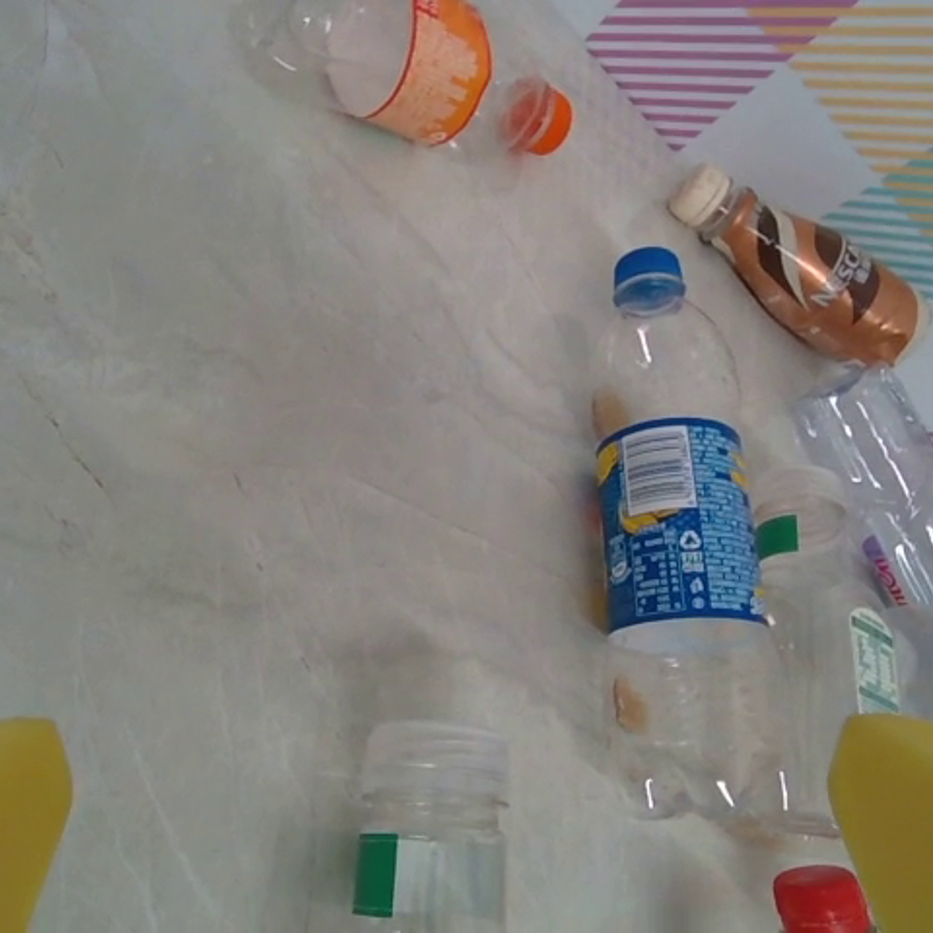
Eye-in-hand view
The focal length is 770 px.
If this photo were mirrored by mistake, on which side of the brown bottle at pixel (813, 280) would the blue-labelled bottle at pixel (654, 364) appear, right or left?
[A] left [B] right
B
If this photo were mirrored by mistake, on which side of the blue-labelled bottle at pixel (654, 364) would the brown bottle at pixel (813, 280) appear, right or left?
[A] right [B] left
B
